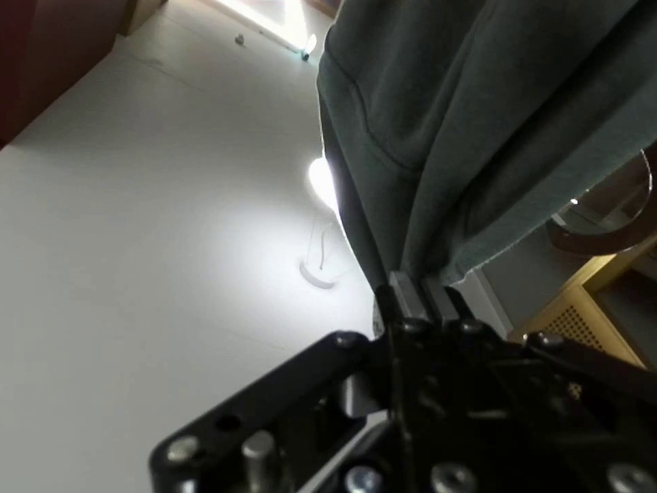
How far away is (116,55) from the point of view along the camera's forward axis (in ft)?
9.668

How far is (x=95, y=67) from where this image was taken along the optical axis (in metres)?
2.678

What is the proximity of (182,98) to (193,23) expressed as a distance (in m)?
1.879

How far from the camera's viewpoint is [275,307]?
1.905 metres

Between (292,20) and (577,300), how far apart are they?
5.297 metres

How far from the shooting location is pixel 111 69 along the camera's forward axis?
2774mm

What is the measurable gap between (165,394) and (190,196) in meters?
1.082

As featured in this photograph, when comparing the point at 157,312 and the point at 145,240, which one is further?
the point at 145,240

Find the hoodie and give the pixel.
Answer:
(475, 103)

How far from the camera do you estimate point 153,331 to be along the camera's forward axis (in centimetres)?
151.4

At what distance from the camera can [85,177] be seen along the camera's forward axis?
6.238 ft

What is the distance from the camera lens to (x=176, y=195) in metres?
2.140

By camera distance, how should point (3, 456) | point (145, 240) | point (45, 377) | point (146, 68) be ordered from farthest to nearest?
point (146, 68)
point (145, 240)
point (45, 377)
point (3, 456)

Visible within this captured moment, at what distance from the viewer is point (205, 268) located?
1865 mm

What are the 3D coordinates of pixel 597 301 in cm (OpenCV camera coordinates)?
(139.4, 28.6, 244.4)

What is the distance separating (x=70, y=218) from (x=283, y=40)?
4.703 m

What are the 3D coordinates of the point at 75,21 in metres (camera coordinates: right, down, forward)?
(-1.087, -0.967, 2.004)

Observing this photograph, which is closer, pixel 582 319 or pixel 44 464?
pixel 44 464
